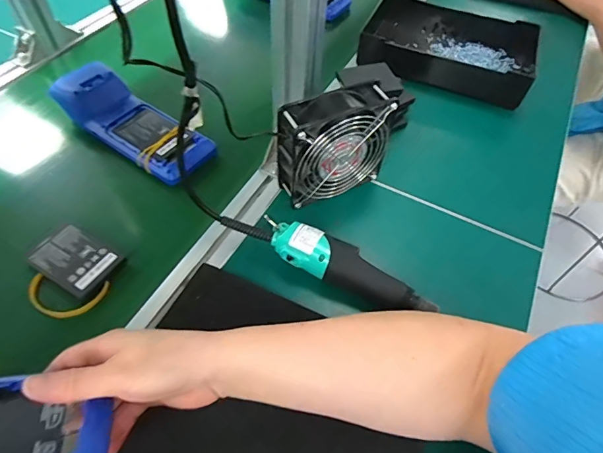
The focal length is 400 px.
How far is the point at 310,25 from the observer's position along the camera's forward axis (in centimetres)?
38.2

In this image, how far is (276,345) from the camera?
28.5cm

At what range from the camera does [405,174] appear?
49.8 cm

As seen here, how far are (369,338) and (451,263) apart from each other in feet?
0.75

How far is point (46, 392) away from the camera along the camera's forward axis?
249 mm

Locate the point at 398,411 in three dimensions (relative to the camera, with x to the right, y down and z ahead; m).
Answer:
(0.070, 0.134, 0.287)

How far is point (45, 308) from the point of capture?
0.38 meters

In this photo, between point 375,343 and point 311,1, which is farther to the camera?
point 311,1

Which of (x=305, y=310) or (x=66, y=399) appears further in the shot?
(x=305, y=310)

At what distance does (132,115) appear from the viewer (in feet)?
1.70

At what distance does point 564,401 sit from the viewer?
223 millimetres

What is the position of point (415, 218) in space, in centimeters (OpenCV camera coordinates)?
(13.9, -1.0, 48.3)

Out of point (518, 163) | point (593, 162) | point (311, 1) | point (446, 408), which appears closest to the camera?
point (446, 408)

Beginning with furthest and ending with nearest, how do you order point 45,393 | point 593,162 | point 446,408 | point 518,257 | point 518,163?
point 593,162 → point 518,163 → point 518,257 → point 446,408 → point 45,393

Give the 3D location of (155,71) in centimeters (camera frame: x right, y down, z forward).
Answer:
(-26.8, -28.4, 72.9)

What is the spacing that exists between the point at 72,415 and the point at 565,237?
1.49 m

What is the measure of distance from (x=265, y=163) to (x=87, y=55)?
0.42 meters

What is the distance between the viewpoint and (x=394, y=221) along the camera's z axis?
1.598ft

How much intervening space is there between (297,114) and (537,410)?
1.017 feet

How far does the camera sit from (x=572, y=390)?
0.22m

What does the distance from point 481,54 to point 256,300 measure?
55.7 centimetres

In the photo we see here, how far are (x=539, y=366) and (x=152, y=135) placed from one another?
46.5cm

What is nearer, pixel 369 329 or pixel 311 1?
pixel 369 329
